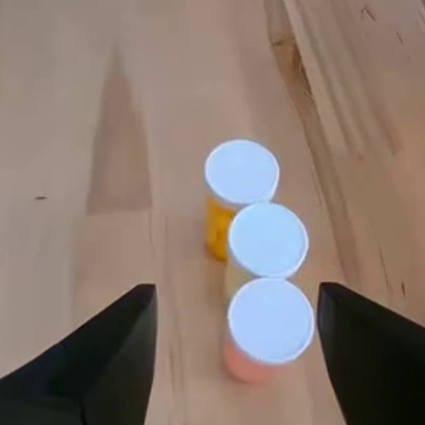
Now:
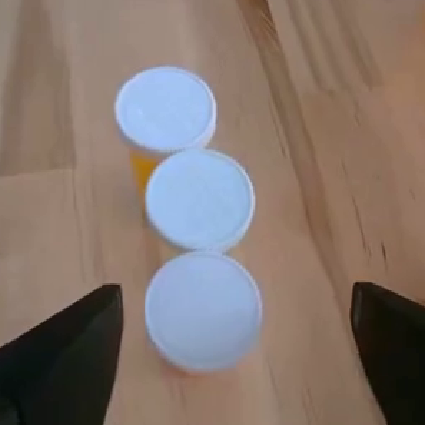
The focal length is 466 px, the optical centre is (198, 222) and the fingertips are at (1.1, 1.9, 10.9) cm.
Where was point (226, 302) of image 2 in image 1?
[288, 316]
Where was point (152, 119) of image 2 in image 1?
[233, 179]
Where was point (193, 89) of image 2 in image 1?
[264, 158]
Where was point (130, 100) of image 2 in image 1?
[218, 165]
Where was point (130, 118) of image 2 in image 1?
[216, 178]
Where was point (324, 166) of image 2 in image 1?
[354, 215]
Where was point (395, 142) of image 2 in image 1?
[414, 199]
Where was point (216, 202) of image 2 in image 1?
[279, 242]
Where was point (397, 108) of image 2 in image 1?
[415, 170]
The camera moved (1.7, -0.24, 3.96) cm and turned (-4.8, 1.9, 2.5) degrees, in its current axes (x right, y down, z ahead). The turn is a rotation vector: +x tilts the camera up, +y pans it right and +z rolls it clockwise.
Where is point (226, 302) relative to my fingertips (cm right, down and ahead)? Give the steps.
Match in image 1: (288, 316)
Lens distortion: small
With the camera's turn undone = (288, 316) rotated by (4.8, -1.9, -2.5) degrees = (274, 272)
Shift in x = 274 − 226 = 48 px
Pixels from centre = 274 − 198 = 76 px
Depth = (focal length × move right − pixels from centre × move ahead) / shift = (466 × 1.7 − 76 × 3.96) / 48 = (792.2 − 300.96) / 48 = 491.24 / 48 = 10.2 cm
Right of the camera = (x − centre x) × depth / focal length = (226 − 198) × 10.2 / 466 = 0.6 cm
Down from the camera = (y − centre y) × depth / focal length = (302 − 222) × 10.2 / 466 = 1.8 cm
Offset = (right, down, depth) − fingertips = (0.6, 1.8, 10.2) − (1.1, 1.9, 10.9) = (-0.5, -0.1, -0.7) cm
Would the fingertips close on that exact spot? yes
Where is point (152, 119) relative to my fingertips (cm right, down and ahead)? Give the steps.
Match in image 1: (233, 179)
Lens distortion: small
With the camera's turn undone = (233, 179) rotated by (4.8, -1.9, -2.5) degrees = (215, 138)
Shift in x = 215 − 152 = 63 px
Pixels from centre = 215 − 198 = 17 px
Depth = (focal length × move right − pixels from centre × move ahead) / shift = (466 × 1.7 − 17 × 3.96) / 63 = (792.2 − 67.32) / 63 = 724.88 / 63 = 11.5 cm
Right of the camera = (x − centre x) × depth / focal length = (152 − 198) × 11.5 / 466 = -1.1 cm
Down from the camera = (y − centre y) × depth / focal length = (119 − 222) × 11.5 / 466 = -2.5 cm
Offset = (right, down, depth) − fingertips = (-1.1, -2.5, 11.5) − (1.1, 1.9, 10.9) = (-2.2, -4.4, 0.6) cm
Would the fingertips close on that exact spot? no
